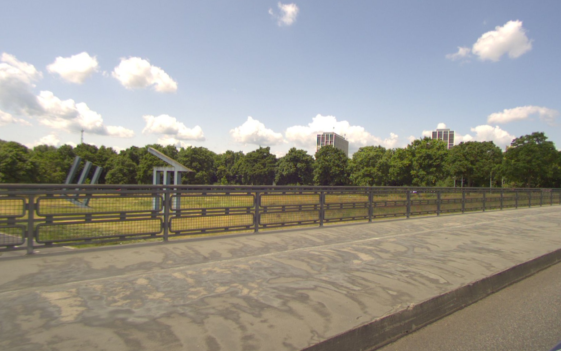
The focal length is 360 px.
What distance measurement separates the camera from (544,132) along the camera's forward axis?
201ft

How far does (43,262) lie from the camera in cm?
3116

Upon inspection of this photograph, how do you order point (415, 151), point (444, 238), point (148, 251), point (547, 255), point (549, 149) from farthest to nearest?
point (415, 151)
point (549, 149)
point (148, 251)
point (444, 238)
point (547, 255)

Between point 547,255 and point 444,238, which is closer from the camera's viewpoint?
point 547,255

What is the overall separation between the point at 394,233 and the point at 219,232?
422cm

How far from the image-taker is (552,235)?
9.42 m

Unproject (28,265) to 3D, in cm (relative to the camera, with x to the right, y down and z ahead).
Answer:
(-2196, 750, 2986)

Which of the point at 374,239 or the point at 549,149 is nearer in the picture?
the point at 374,239

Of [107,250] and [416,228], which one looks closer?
[416,228]

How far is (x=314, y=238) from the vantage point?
756 cm

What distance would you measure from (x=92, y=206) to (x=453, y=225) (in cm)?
962

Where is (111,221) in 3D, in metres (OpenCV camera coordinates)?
(-2.93, 0.77, 6.04)

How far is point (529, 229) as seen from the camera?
10678mm

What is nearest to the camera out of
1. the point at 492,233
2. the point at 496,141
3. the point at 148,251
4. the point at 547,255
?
the point at 547,255

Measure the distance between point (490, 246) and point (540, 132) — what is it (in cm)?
6624

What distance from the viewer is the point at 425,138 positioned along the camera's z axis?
79818mm

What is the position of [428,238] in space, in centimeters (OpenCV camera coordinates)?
(331, 137, 824)

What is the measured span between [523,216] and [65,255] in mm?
37427

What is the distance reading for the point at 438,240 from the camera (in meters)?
7.94

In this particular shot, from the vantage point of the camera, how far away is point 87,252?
36344mm

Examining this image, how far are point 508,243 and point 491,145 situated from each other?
7049 cm

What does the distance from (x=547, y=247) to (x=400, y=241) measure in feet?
9.61

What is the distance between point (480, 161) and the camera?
224 feet
